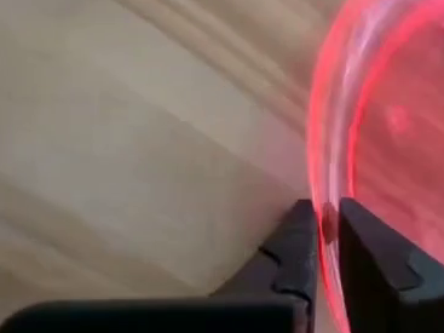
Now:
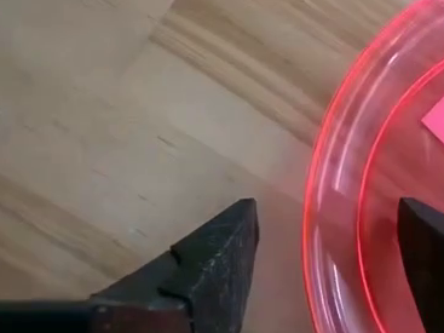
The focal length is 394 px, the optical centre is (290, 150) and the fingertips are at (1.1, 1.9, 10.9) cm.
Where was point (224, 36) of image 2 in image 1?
out of view
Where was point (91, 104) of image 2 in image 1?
[31, 58]
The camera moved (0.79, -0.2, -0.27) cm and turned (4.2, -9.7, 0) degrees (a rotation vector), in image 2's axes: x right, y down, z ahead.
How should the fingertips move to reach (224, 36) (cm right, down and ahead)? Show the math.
In image 1: out of view, so can't triangulate
Depth ≈ 10.9 cm
Right of the camera = (x - centre x) × depth / focal length = (224 - 290) × 10.9 / 394 = -1.8 cm
Down from the camera = (y - centre y) × depth / focal length = (36 - 150) × 10.9 / 394 = -3.2 cm
Offset = (right, down, depth) - fingertips = (-1.8, -3.2, 10.9) - (1.1, 1.9, 10.9) = (-2.9, -5.1, 0.0) cm
If I closed now, would that point be between the fingertips? no
